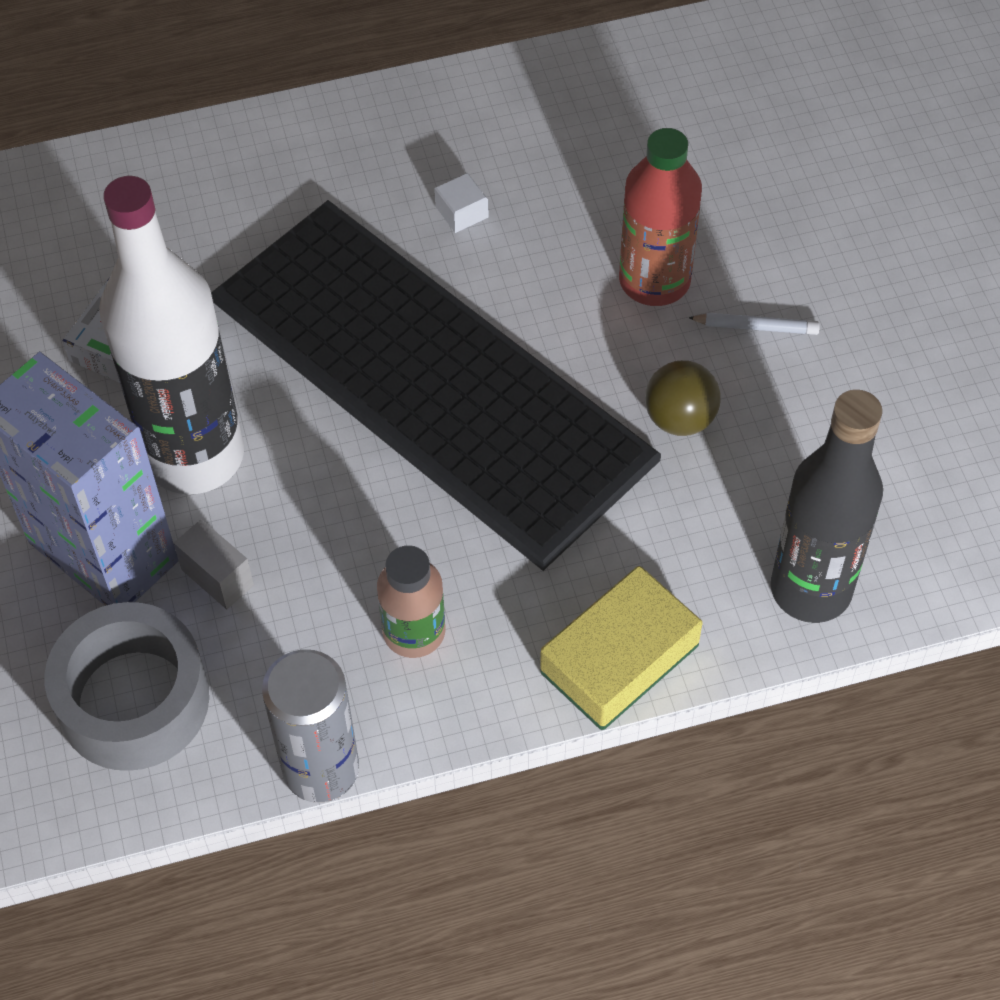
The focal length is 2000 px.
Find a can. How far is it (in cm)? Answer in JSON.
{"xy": [311, 725], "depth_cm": 125.6}
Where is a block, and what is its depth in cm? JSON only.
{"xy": [214, 564], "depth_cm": 141.7}
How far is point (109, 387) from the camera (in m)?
1.545
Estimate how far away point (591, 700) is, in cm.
136.7
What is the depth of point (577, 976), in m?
2.196
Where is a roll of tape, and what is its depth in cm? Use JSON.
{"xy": [106, 644], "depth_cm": 140.4}
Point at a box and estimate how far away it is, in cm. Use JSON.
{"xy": [82, 483], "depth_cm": 129.5}
